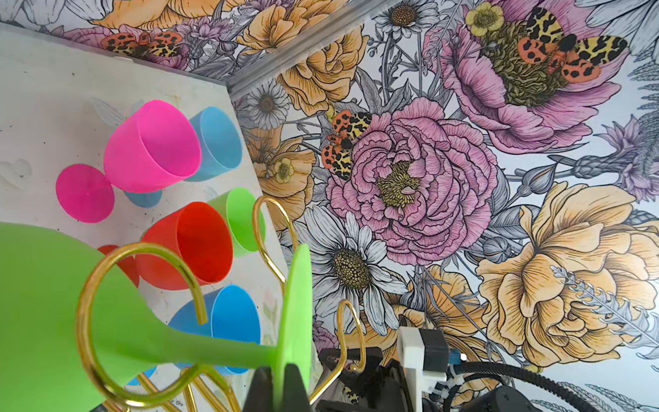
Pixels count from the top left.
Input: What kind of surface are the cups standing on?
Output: A white tabletop
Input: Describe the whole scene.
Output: Several brightly coloured cups stand on a white surface, in pink, red, green and shades of blue. A light green goblet-shaped item lies across the near side among curved gold metal hooks. Behind them is a floral pattern with large pink and yellow-orange blooms, white daisies and spotted butterflies or moths.
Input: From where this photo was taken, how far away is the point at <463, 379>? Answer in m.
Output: 0.403 m from the camera.
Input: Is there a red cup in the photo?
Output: Yes, there is a red cup in the photo.
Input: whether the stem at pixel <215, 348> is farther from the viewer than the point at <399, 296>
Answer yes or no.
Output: No.
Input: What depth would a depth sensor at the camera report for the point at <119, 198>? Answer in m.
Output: Depth: 0.431 m.
